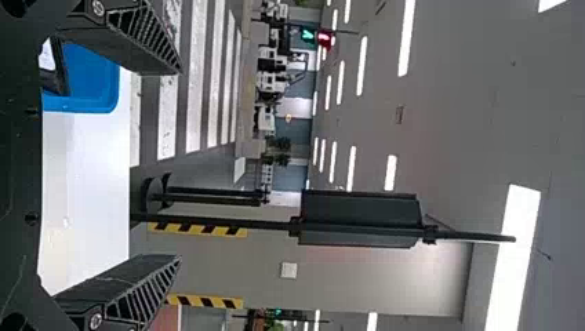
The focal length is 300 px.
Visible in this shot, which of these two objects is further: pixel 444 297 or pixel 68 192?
pixel 444 297

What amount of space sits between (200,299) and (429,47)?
3.57m

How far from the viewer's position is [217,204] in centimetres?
237.0

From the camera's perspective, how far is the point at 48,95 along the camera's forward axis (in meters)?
0.25

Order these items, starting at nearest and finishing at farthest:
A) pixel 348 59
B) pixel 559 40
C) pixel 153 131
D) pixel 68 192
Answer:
pixel 68 192
pixel 559 40
pixel 153 131
pixel 348 59

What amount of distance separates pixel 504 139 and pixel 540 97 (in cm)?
38.2

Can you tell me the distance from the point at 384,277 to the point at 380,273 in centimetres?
5.0

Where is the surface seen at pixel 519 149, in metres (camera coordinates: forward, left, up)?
(2.077, -1.587, 0.100)

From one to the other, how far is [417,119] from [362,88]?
276.4cm

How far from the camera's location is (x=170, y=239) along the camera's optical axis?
235.9cm

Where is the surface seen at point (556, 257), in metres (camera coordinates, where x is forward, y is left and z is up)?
(1.728, -1.536, -0.546)

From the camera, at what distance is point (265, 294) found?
2430 mm

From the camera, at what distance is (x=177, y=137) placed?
2.86m

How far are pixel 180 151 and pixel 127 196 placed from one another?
8.537ft

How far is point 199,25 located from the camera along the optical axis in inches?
130.92

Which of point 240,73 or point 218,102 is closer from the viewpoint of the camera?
point 218,102

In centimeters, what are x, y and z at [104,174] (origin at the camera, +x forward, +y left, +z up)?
(45.0, 28.7, -1.6)

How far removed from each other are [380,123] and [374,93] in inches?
27.82

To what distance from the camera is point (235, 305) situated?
7.998 ft

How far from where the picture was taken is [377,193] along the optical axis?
70.09 inches

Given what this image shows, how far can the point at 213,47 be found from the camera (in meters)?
3.94

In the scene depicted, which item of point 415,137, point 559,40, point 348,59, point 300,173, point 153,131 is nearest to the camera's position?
point 559,40

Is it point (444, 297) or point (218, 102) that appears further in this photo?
point (218, 102)
